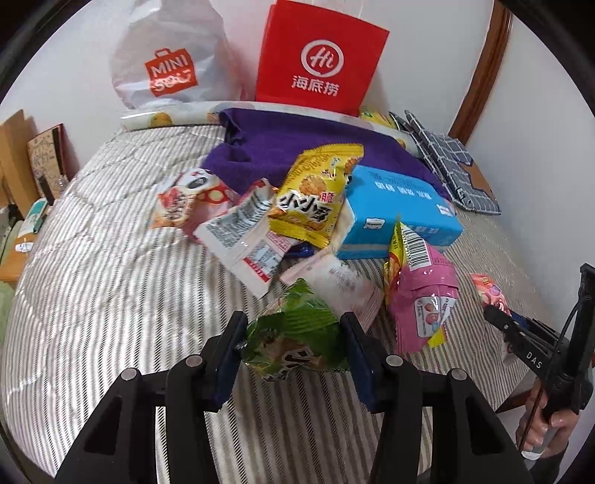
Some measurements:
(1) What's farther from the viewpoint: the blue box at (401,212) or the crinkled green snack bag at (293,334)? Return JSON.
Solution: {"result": "blue box"}
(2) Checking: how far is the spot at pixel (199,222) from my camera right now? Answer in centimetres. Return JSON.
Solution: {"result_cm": 15.5}
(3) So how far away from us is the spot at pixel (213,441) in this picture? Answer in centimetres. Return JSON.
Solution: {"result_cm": 9.9}
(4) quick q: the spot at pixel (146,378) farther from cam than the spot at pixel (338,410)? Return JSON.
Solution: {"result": false}
